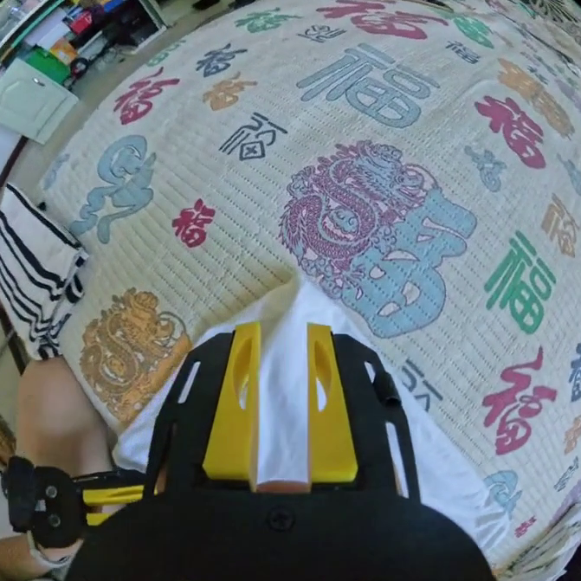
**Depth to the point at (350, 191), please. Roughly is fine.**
Approximately 30 cm

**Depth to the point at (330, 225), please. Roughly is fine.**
Approximately 30 cm

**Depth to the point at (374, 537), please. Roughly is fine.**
Approximately 3 cm

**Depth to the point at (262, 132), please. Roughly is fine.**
Approximately 33 cm

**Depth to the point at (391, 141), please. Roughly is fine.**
Approximately 30 cm

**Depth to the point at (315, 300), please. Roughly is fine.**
Approximately 28 cm

